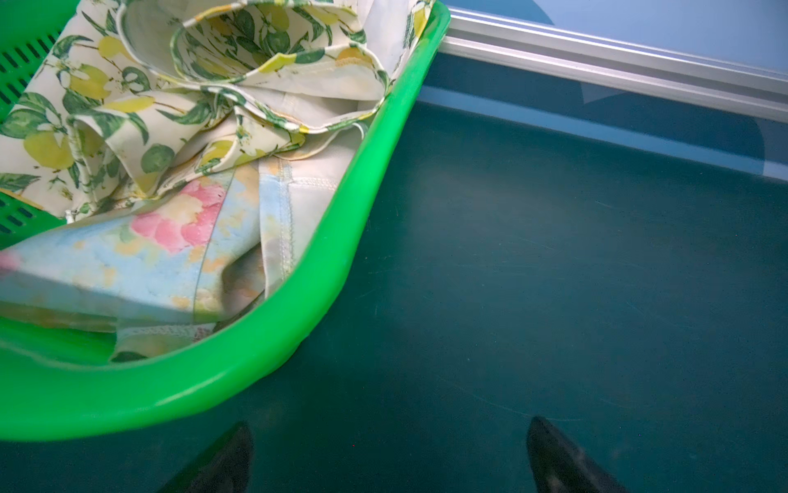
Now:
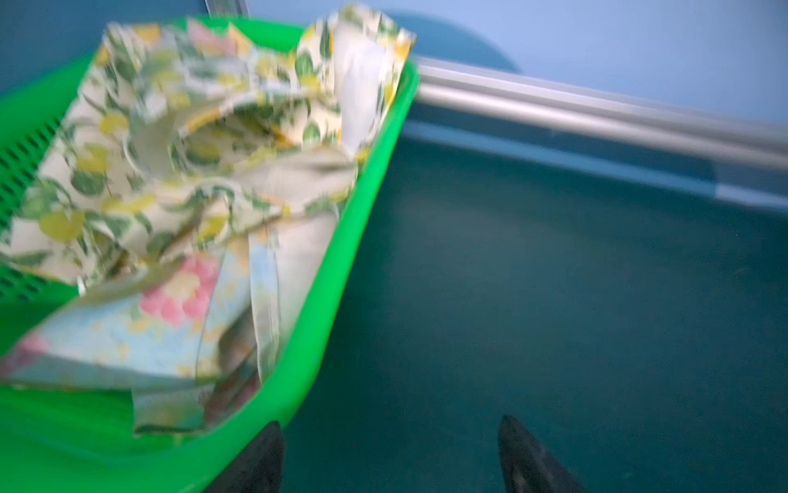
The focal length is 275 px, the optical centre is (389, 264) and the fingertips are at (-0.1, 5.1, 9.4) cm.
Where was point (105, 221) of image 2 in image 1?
[93, 115]
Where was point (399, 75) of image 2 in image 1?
[428, 3]
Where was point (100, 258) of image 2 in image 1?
[90, 180]
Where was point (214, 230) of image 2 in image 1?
[221, 154]
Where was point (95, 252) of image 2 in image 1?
[84, 169]
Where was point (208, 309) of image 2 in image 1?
[210, 235]
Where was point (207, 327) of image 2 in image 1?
[208, 255]
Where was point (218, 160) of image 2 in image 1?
[226, 78]
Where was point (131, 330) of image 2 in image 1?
[120, 252]
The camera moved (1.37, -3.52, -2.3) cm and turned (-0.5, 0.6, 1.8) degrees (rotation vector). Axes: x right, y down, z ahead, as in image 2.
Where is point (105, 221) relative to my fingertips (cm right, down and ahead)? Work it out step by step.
Same point in image 1: (93, 115)
Lens distortion: small
Corrected for the turn = (93, 115) rotated by (0.5, -0.6, -1.8) degrees = (81, 120)
Disparity in y = 120 - 221 = -101 px
Pixels from centre = 120 - 264 = -144 px
Depth = (focal length * move down - pixels from centre * move ahead) / disparity = (275 * (-3.52) - (-144) * (-2.3)) / (-101) = (-968 - 331.2) / (-101) = -1299.2 / (-101) = 12.9 cm
Right of the camera = (x - centre x) * depth / focal length = (105 - 389) * 12.9 / 275 = -13.3 cm
Down from the camera = (y - centre y) * depth / focal length = (221 - 264) * 12.9 / 275 = -2.0 cm
From the fingertips = (right, down, depth) - fingertips = (-13.3, -2.0, 12.9) - (-0.1, 5.1, 9.4) = (-13.2, -7.1, 3.5) cm
Between the fingers? no
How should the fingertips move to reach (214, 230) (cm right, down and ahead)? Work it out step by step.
Same point in image 1: (221, 154)
Lens distortion: small
Corrected for the turn = (221, 154) rotated by (0.5, -0.6, -1.8) degrees = (213, 156)
Disparity in y = 156 - 230 = -74 px
Pixels from centre = 156 - 264 = -108 px
Depth = (focal length * move down - pixels from centre * move ahead) / disparity = (275 * (-3.52) - (-108) * (-2.3)) / (-74) = (-968 - 248.4) / (-74) = -1216.4 / (-74) = 16.4 cm
Right of the camera = (x - centre x) * depth / focal length = (214 - 389) * 16.4 / 275 = -10.4 cm
Down from the camera = (y - centre y) * depth / focal length = (230 - 264) * 16.4 / 275 = -2.0 cm
From the fingertips = (right, down, depth) - fingertips = (-10.4, -2.0, 16.4) - (-0.1, 5.1, 9.4) = (-10.3, -7.1, 7.0) cm
Between the fingers? no
